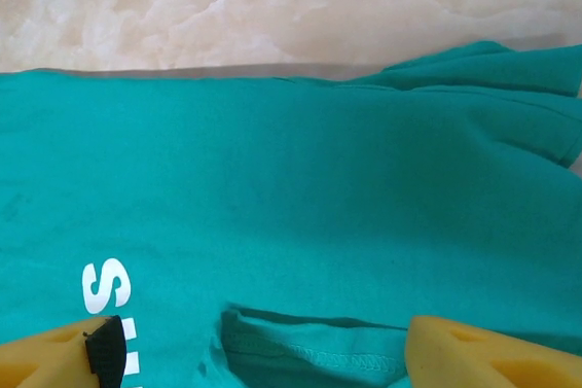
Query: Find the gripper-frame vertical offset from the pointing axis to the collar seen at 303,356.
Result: down by 0.066 m
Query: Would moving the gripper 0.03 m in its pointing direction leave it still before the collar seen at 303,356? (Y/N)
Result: Y
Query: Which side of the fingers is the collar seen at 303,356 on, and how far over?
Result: right by 0.017 m
